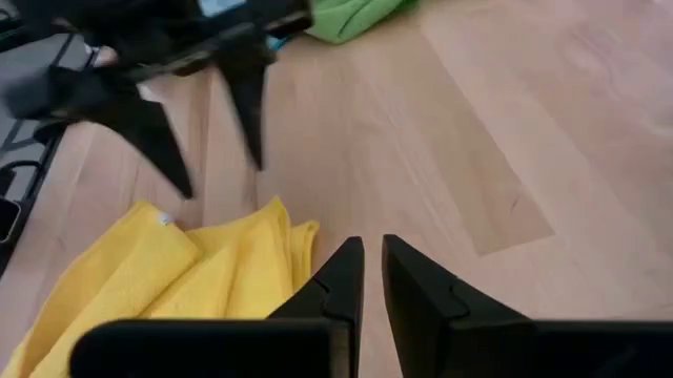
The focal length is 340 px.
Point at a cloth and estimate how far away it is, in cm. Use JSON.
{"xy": [221, 272], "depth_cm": 22.0}
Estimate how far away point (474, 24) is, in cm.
33.7
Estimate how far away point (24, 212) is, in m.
0.324
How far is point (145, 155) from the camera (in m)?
0.210
